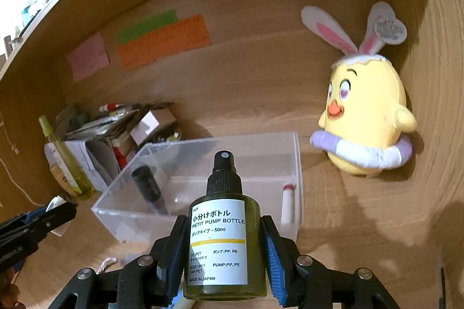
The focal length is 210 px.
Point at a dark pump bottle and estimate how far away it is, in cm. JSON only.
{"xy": [225, 268], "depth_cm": 8.3}
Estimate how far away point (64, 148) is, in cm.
34.6
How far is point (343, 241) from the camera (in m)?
0.203
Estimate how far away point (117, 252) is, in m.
0.269
